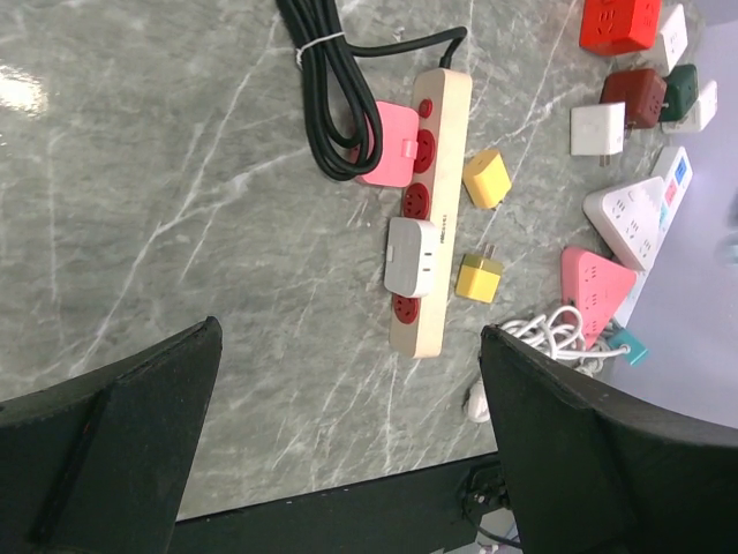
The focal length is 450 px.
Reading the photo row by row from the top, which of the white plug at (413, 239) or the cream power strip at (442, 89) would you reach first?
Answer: the cream power strip
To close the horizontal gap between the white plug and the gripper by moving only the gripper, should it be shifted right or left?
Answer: right
